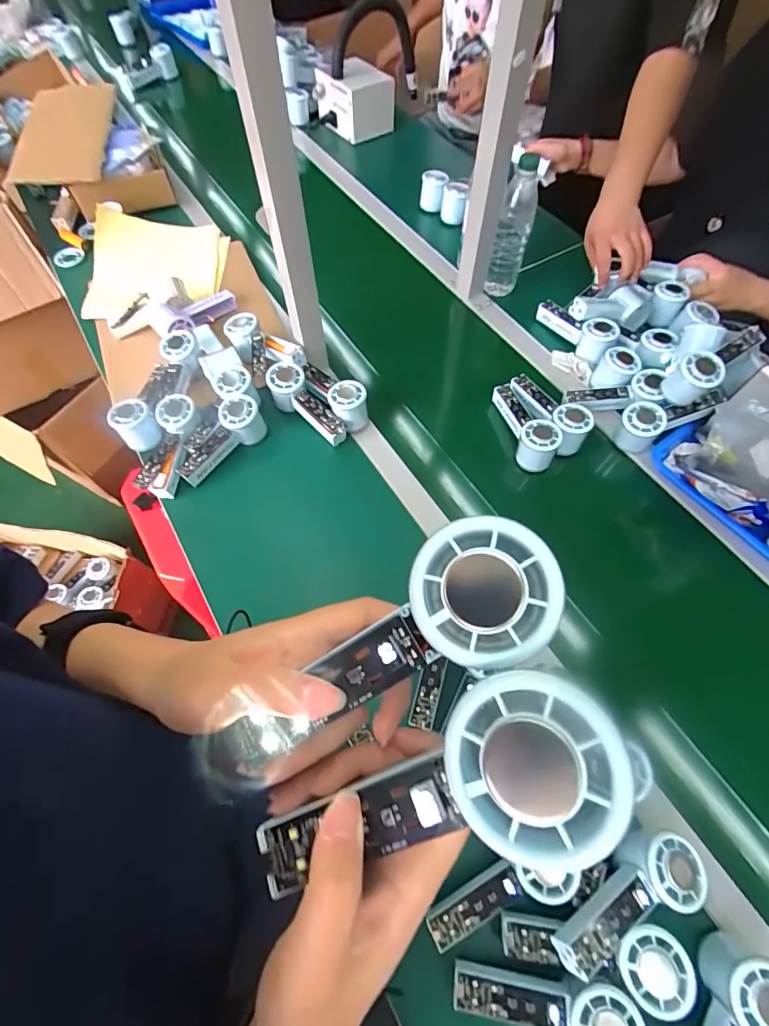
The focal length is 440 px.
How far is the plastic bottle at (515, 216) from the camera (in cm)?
77.7
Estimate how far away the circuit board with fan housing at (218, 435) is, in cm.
66.0
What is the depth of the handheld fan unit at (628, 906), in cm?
40.0
